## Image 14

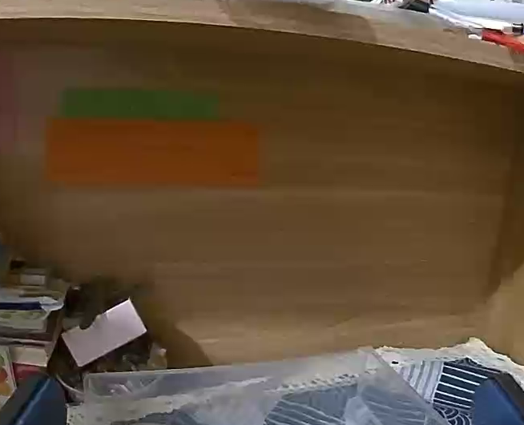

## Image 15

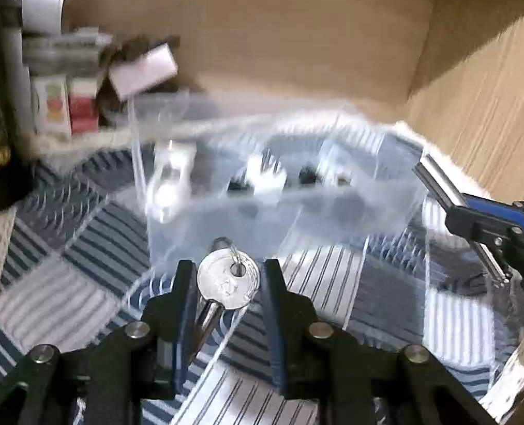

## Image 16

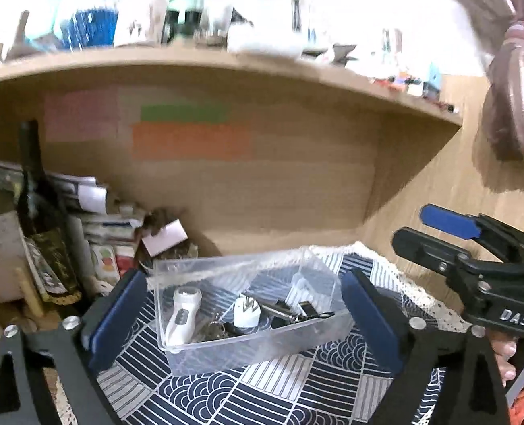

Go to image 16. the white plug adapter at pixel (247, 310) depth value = 33 cm
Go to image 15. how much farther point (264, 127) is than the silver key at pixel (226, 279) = 27 cm
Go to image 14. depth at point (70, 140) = 43 cm
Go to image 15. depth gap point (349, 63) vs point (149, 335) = 37 cm
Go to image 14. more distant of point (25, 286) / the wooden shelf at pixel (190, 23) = point (25, 286)
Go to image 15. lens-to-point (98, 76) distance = 26 cm
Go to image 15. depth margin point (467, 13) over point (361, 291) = 10 cm
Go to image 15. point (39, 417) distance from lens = 4 cm
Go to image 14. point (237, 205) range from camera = 48 cm
